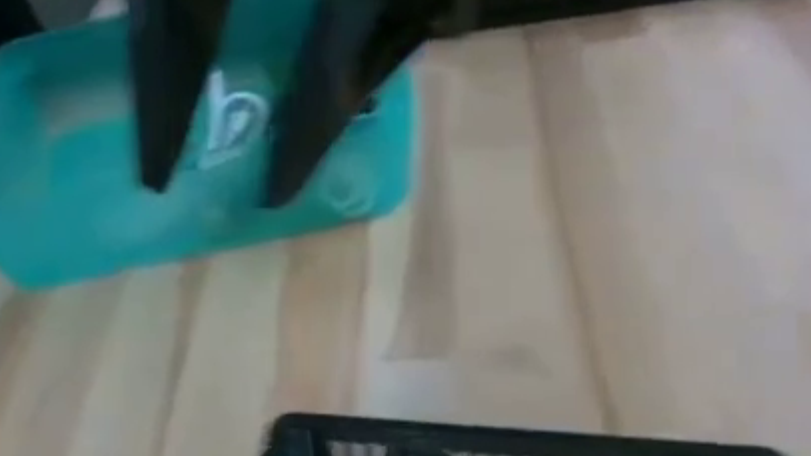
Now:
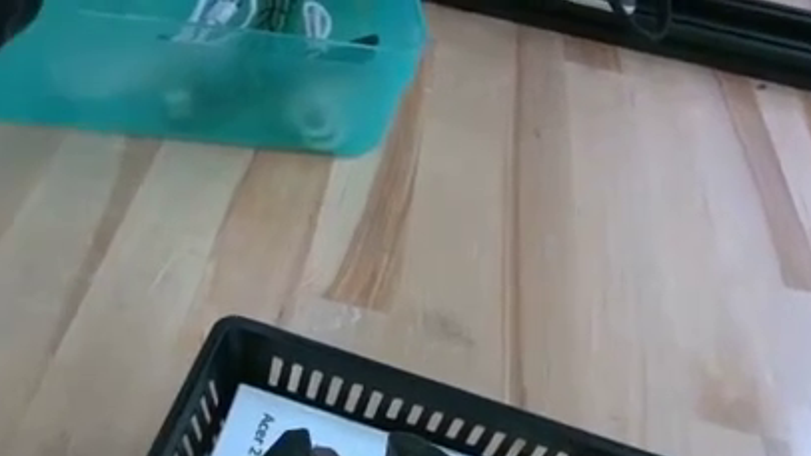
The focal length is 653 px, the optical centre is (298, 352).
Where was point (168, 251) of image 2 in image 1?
[236, 356]
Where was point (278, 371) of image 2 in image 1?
[341, 453]
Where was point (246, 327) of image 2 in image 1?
[301, 421]
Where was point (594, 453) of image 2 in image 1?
out of view
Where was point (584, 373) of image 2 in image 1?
[673, 363]
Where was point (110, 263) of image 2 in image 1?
[188, 382]
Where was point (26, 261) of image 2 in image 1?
[118, 400]
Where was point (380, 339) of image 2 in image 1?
[449, 385]
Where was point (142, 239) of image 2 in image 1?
[211, 351]
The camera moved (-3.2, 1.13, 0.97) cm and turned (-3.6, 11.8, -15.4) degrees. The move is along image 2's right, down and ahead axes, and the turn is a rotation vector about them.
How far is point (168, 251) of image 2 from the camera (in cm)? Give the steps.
Same point in image 1: (236, 356)
Lens distortion: small
Without the rotation = (236, 356) rotated by (3.6, -11.8, 15.4) degrees = (104, 279)
Disparity in x = 104 - 168 = -64 px
Pixels from centre = 104 - 298 = -194 px
Depth = (focal length * move right - pixels from centre * move ahead) / disparity = (653 * (-3.2) - (-194) * 0.97) / (-64) = (-2089.6 - (-188.18)) / (-64) = -1901.42 / (-64) = 29.7 cm
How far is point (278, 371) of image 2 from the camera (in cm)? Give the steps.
Same point in image 1: (341, 453)
Lens distortion: small
Without the rotation = (341, 453) rotated by (3.6, -11.8, 15.4) degrees = (184, 402)
Disparity in x = 184 - 278 = -94 px
Pixels from centre = 184 - 298 = -114 px
Depth = (focal length * move right - pixels from centre * move ahead) / disparity = (653 * (-3.2) - (-114) * 0.97) / (-94) = (-2089.6 - (-110.58)) / (-94) = -1979.02 / (-94) = 21.1 cm
